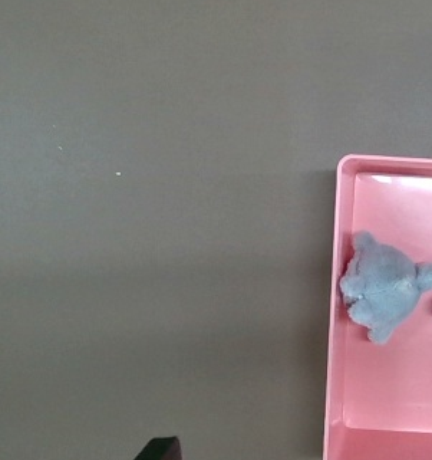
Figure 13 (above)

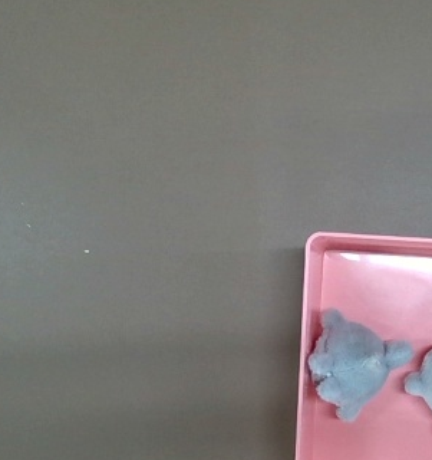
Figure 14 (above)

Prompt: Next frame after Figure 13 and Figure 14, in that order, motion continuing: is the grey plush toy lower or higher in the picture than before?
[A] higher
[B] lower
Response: [B]

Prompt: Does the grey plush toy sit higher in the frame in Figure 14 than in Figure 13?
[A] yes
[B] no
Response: [B]

